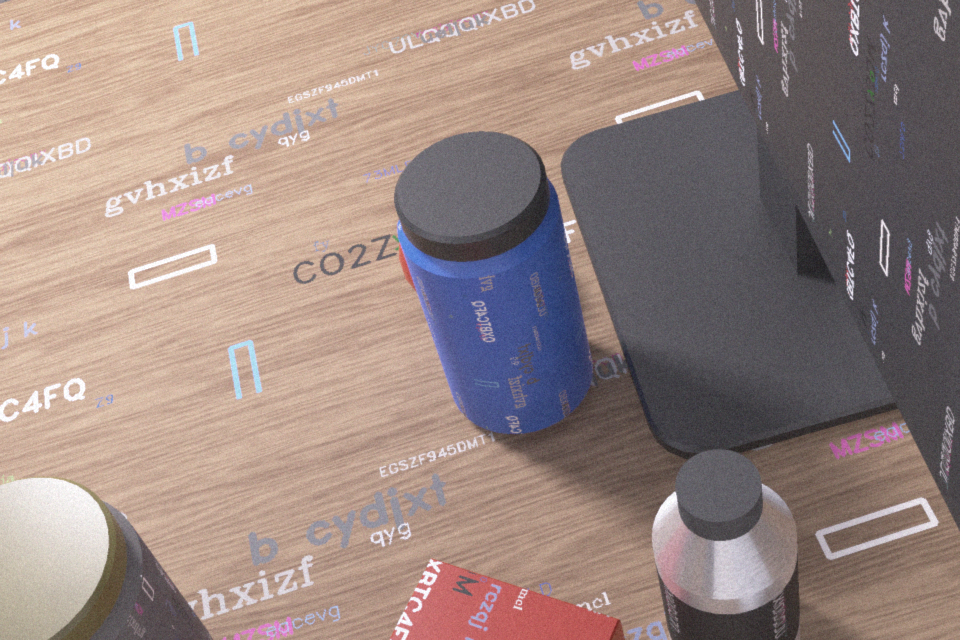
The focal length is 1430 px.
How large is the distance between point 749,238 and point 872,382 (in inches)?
4.10

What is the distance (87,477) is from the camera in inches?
27.55

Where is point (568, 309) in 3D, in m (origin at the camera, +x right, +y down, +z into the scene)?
(0.039, -0.005, 0.621)

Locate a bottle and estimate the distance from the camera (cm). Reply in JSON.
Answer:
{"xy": [726, 554], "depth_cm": 50.3}

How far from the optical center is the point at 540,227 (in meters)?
0.581

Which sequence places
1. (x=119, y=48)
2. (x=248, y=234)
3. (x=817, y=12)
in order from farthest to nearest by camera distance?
(x=119, y=48)
(x=248, y=234)
(x=817, y=12)

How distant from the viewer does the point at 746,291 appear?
2.241ft

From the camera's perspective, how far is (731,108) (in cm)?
76.3

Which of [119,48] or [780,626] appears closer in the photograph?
[780,626]

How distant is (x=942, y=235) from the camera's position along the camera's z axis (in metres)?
0.422

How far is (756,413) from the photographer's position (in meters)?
0.638

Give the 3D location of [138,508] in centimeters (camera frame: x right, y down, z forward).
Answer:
(-16.3, 9.0, 68.2)

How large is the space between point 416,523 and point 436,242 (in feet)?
0.483

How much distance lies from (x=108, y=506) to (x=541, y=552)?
0.614ft

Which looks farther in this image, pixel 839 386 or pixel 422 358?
pixel 422 358

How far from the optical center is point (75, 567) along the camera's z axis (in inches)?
20.55

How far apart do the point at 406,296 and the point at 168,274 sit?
0.458 feet

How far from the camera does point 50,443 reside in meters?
0.718
